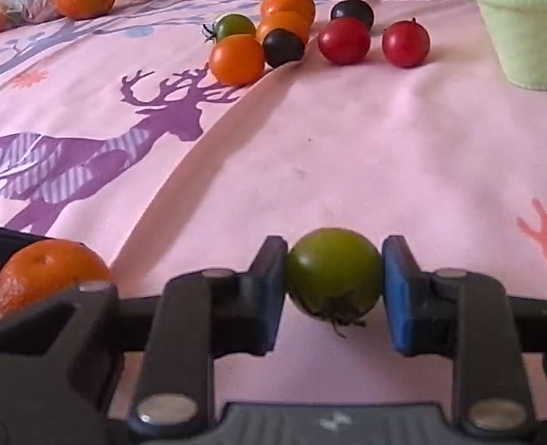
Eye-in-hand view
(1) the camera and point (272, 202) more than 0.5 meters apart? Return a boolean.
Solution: false
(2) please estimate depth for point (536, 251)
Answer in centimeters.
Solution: 17.3
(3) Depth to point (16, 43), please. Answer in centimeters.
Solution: 52.2
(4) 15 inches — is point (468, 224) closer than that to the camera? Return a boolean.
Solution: true
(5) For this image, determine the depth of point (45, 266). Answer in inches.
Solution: 6.5
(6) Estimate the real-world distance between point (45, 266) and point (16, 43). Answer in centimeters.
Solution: 45.3
